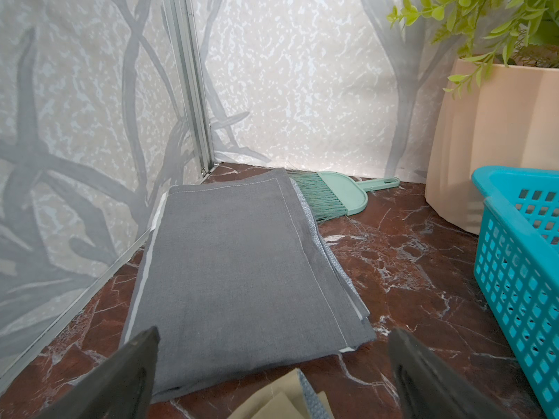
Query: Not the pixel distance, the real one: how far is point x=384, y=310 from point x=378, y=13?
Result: about 38.7 cm
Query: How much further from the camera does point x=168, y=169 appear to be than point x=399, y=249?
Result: about 12.6 cm
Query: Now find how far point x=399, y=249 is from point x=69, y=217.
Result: about 39.8 cm
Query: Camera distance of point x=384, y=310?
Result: about 23.7 cm
